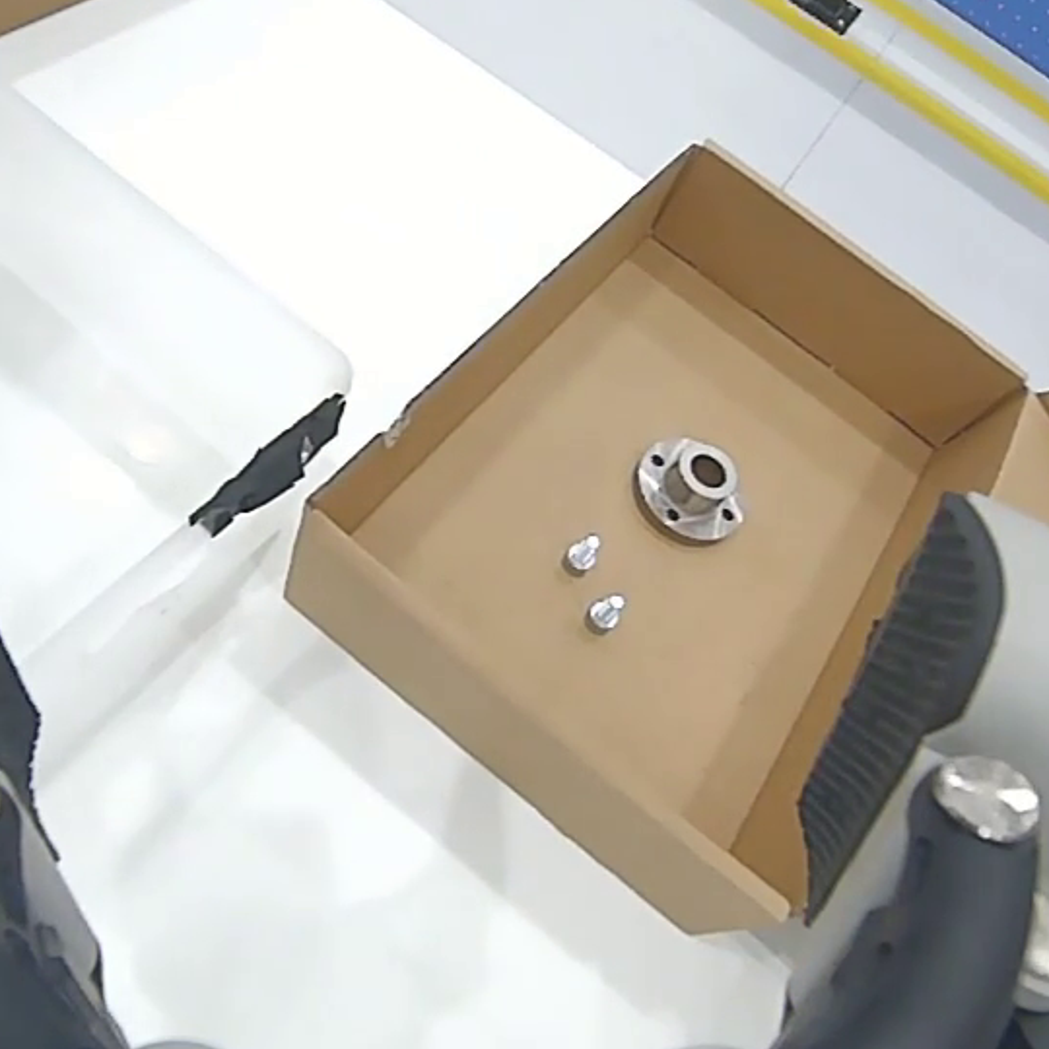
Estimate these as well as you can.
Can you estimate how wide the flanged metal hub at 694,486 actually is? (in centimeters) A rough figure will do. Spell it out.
five centimetres
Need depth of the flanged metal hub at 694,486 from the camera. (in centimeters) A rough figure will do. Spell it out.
forty-three centimetres
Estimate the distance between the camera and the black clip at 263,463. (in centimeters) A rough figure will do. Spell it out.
twenty-nine centimetres
